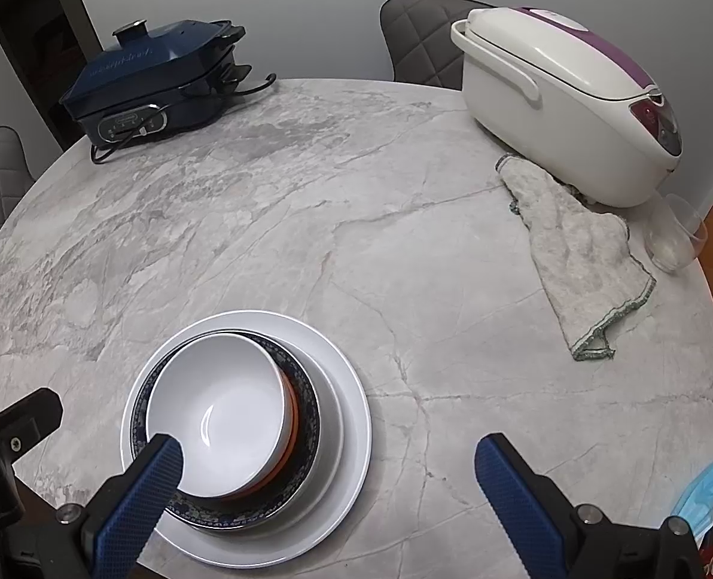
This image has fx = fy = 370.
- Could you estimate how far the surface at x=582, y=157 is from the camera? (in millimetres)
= 366
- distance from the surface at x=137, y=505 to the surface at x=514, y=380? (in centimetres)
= 31.2
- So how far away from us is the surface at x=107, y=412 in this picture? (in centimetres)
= 29.8
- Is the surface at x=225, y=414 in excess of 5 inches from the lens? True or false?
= true
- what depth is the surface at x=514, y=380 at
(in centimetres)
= 30.6
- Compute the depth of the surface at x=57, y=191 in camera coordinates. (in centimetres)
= 53.2
